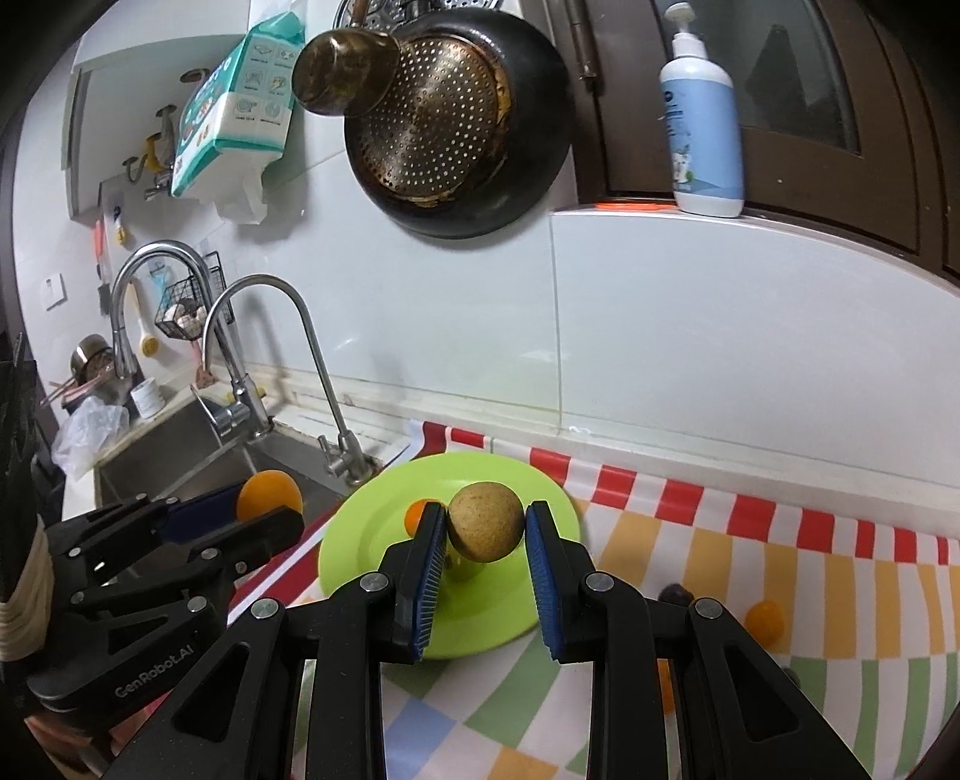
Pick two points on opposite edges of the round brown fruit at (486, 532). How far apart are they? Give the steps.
Actual span ~ 2.7 cm
Opposite edges: (483, 481), (489, 563)
Span in pixels = sqrt((489 - 483)**2 + (563 - 481)**2) = 82 px
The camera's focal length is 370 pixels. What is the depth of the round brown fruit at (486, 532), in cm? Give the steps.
Distance from the camera = focal length * actual span / span in pixels = 370 * 2.7 / 82 = 12.2 cm
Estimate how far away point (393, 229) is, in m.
0.337
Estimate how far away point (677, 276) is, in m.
0.236
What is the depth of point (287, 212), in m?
0.395
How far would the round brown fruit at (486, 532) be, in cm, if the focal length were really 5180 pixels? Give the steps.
Distance from the camera = focal length * actual span / span in pixels = 5180 * 2.7 / 82 = 170.6 cm
